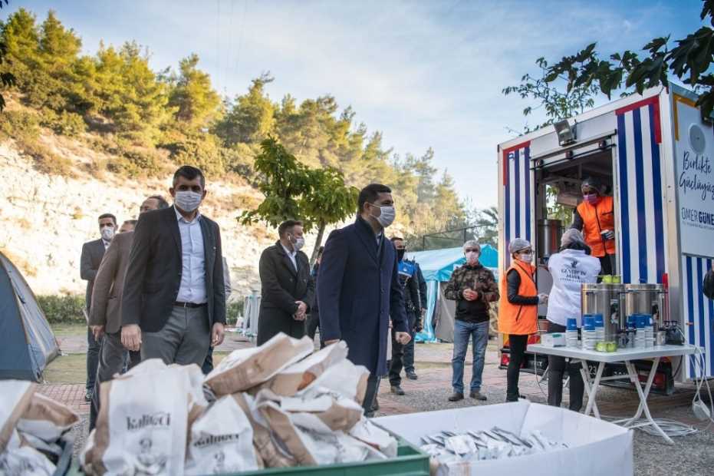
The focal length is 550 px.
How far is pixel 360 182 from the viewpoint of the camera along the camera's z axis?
4553cm

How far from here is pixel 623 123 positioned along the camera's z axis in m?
5.45

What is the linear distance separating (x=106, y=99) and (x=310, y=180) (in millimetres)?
24470

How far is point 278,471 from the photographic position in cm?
147

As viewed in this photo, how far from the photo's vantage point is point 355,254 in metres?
3.55

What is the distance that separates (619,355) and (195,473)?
3.44m

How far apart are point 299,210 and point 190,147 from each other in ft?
77.1

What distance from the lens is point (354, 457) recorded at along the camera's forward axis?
5.30 ft

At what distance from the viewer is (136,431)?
1469 millimetres

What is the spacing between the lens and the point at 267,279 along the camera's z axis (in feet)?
18.0

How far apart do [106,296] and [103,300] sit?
0.12ft

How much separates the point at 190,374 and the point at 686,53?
3797 mm

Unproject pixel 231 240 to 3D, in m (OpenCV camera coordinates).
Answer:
(-6.51, 0.14, 28.67)

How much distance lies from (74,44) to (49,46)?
121 centimetres

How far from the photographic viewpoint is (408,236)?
122ft

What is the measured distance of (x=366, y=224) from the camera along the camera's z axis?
3.68 metres

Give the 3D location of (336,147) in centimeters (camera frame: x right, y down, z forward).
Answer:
(-168, -736, 4462)

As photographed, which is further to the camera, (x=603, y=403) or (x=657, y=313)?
(x=603, y=403)

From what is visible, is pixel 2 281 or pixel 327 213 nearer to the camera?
pixel 2 281

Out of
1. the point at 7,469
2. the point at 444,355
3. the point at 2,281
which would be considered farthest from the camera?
the point at 444,355

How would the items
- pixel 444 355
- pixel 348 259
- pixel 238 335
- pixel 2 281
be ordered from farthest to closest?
pixel 238 335, pixel 444 355, pixel 2 281, pixel 348 259

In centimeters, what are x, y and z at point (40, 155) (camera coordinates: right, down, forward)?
(-1458, -380, 2536)

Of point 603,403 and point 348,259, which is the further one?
point 603,403
